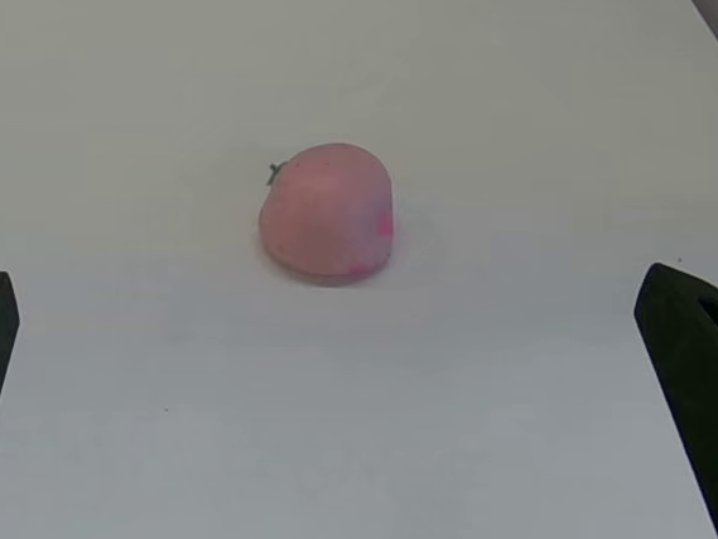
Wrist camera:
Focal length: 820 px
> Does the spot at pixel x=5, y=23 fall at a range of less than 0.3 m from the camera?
no
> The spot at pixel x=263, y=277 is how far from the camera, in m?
Maybe 0.362 m.
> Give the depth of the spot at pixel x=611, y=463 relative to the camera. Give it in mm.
306 mm or so.
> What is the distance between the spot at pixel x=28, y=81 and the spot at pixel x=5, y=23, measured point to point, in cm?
About 7.8 cm apart.
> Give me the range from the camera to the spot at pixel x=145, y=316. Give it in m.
Close to 0.341 m.
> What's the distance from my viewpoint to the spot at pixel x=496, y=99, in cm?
Around 47.9 cm.
